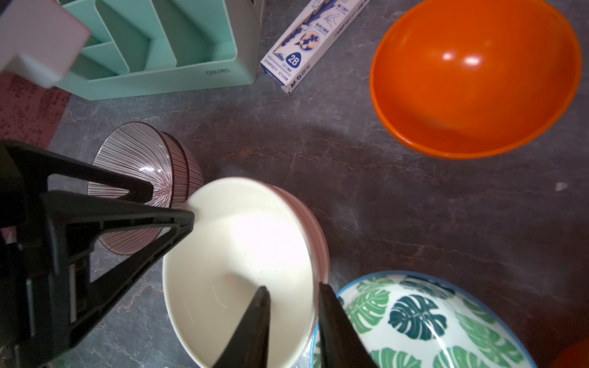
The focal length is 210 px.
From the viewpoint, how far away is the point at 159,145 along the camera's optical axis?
20.9 cm

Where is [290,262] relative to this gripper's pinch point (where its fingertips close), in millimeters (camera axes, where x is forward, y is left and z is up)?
(70, 1, -10)

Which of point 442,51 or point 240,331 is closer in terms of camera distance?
point 240,331

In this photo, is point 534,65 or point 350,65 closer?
point 534,65

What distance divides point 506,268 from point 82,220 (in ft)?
0.858

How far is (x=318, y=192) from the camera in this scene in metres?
0.208

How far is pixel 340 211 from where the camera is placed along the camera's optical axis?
19.8 cm

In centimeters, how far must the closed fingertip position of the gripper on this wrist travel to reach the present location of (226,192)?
8.1

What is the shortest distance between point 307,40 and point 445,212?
0.204 meters

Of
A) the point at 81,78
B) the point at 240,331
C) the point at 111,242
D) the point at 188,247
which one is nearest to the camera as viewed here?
the point at 240,331

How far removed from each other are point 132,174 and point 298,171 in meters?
0.184

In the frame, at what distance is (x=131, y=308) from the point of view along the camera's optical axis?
0.259m

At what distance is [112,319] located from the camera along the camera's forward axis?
26.7 centimetres

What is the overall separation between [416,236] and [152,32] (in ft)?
1.246

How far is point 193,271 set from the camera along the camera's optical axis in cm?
16.3

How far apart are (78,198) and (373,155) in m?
0.204

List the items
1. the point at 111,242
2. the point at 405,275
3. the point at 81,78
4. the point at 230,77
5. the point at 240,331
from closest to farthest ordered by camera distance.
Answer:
the point at 240,331, the point at 405,275, the point at 111,242, the point at 230,77, the point at 81,78

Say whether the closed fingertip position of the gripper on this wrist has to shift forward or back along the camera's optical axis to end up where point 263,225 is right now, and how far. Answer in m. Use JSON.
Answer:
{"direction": "forward", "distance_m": 0.077}

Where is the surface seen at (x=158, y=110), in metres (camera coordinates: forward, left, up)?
(0.298, 0.191, 0.095)

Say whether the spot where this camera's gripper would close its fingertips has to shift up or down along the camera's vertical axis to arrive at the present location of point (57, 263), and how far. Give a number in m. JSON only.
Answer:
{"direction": "up", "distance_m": 0.021}

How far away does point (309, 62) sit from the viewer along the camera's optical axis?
0.221m

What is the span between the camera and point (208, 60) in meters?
0.277

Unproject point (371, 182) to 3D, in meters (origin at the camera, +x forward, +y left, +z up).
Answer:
(0.194, -0.076, -0.002)

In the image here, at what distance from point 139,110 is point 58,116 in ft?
0.866

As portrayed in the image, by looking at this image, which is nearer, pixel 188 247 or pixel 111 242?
pixel 188 247

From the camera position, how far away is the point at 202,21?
9.71 inches

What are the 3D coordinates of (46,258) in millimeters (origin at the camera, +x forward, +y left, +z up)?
(79, 93, -28)
